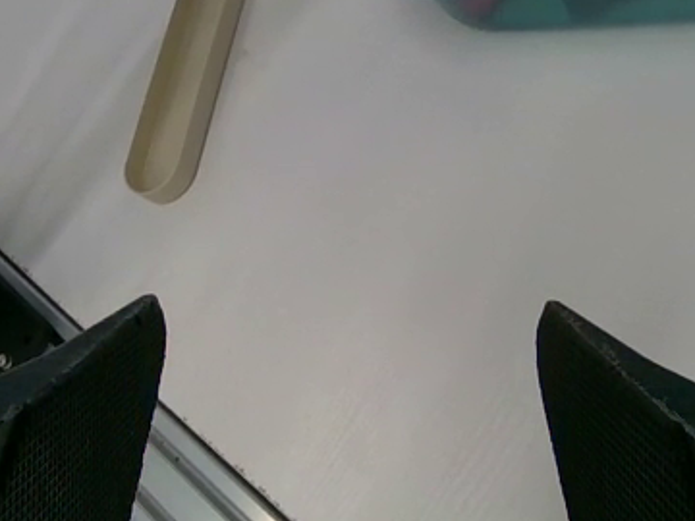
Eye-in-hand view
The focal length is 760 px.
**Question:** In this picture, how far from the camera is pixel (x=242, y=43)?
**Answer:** 0.530m

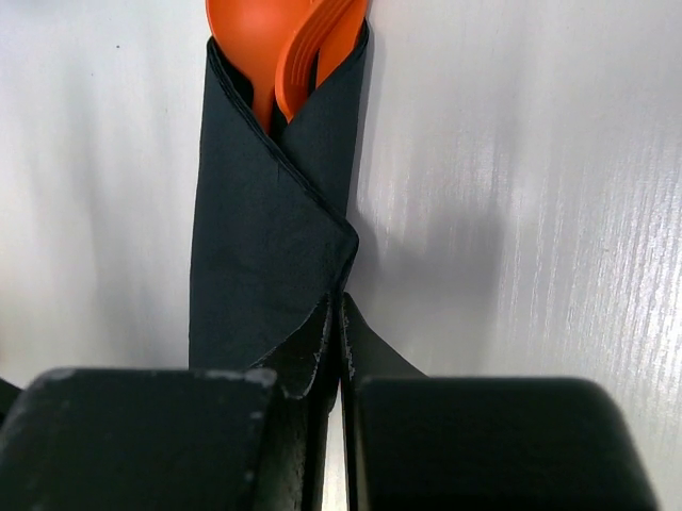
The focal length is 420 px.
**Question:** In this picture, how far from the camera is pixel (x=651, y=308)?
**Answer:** 0.119m

